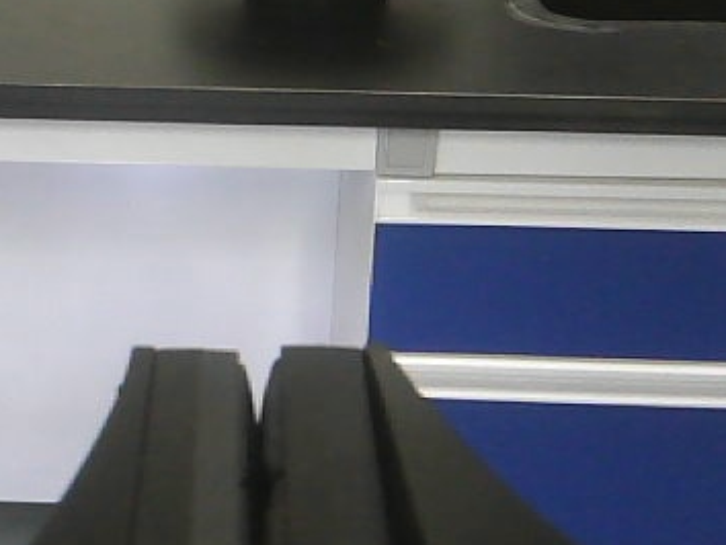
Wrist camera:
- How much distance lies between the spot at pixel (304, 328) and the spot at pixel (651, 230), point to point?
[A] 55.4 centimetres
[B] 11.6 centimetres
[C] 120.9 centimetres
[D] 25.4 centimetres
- [A] 55.4 centimetres
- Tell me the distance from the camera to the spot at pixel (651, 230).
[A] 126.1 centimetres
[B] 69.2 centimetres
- [B] 69.2 centimetres
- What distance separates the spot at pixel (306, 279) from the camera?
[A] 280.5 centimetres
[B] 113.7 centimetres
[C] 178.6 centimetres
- [B] 113.7 centimetres
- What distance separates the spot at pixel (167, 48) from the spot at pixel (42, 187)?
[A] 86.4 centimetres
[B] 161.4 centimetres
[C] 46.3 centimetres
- [C] 46.3 centimetres
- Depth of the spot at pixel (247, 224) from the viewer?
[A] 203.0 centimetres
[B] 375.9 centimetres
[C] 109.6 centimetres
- [C] 109.6 centimetres
